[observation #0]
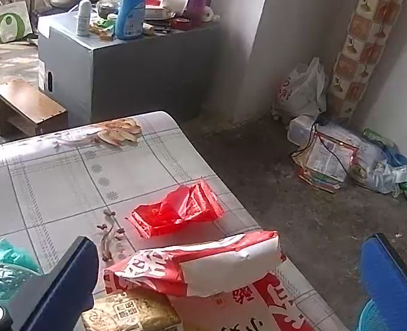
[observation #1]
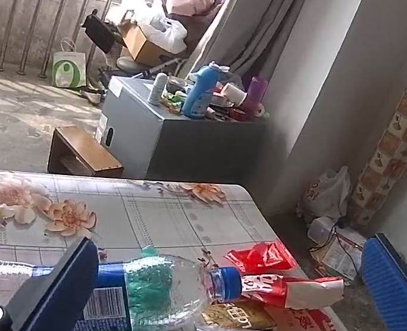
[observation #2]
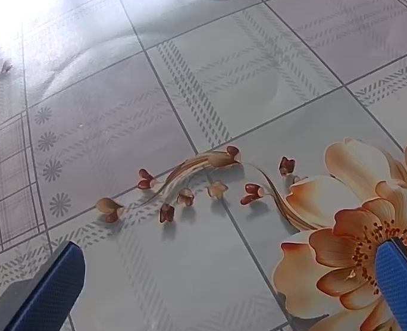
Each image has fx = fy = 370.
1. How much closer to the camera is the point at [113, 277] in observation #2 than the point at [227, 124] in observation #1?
45.6 inches.
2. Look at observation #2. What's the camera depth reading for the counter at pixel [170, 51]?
9.9 inches.
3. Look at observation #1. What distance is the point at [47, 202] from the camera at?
18.0 inches.
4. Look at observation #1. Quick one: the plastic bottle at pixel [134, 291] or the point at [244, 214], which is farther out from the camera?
The point at [244, 214].
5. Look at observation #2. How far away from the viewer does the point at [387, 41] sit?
8.8 inches.
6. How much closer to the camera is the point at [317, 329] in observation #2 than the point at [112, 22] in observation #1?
63.9 inches.
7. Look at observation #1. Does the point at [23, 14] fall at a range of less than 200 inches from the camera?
Yes.
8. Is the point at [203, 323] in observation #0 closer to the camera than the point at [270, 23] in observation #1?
Yes.
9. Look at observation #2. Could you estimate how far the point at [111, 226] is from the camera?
7.7 inches.
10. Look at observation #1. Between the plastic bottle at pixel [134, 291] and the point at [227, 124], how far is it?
43.4 inches.
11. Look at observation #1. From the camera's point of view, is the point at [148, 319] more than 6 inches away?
Yes.
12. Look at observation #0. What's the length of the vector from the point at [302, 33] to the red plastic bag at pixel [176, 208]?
52.4 inches.
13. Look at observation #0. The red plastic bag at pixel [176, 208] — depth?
15.5 inches.
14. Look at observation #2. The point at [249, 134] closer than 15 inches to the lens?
Yes.
